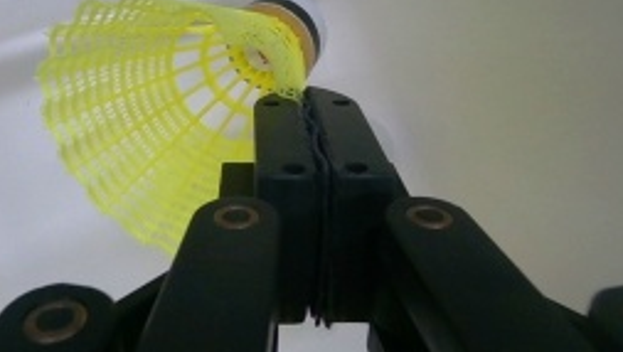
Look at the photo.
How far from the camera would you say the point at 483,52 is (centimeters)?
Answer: 23 centimeters
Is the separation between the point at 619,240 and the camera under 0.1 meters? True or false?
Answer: false
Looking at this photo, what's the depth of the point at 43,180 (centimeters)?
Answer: 19 centimeters
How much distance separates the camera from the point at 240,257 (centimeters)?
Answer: 7 centimeters
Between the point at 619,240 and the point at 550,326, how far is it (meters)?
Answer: 0.20 meters
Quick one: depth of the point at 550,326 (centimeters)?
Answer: 6 centimeters
